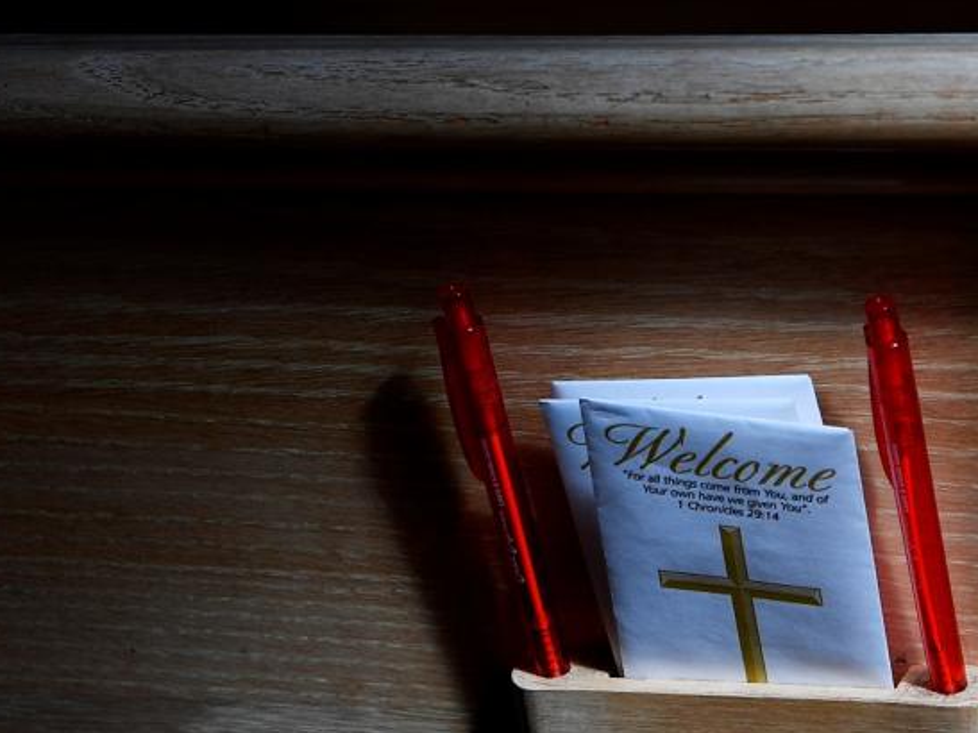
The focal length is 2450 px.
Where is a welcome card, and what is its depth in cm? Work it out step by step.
Position in the image: (733, 547)
Edge pixels: (580, 404), (891, 683)
Size in pixels = √((891 - 580)² + (683 - 404)²) = 418 px
Real size ≈ 11.4 cm
Depth = focal length · real size / size in pixels = 2450 · 11.4 / 418 = 66.8 cm
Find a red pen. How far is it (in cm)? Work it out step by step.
Position in the image: (910, 490)
Edge pixels: (878, 294), (950, 690)
Size in pixels = √((950 - 878)² + (690 - 294)²) = 402 px
Real size ≈ 10.7 cm
Depth = focal length · real size / size in pixels = 2450 · 10.7 / 402 = 65.2 cm
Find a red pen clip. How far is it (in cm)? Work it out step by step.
Position in the image: (458, 395)
Edge pixels: (440, 317), (478, 480)
Size in pixels = √((478 - 440)² + (480 - 317)²) = 167 px
Real size ≈ 4.6 cm
Depth = focal length · real size / size in pixels = 2450 · 4.6 / 167 = 67.5 cm
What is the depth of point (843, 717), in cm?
68.0
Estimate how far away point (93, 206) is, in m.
0.697
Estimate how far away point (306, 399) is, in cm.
71.0
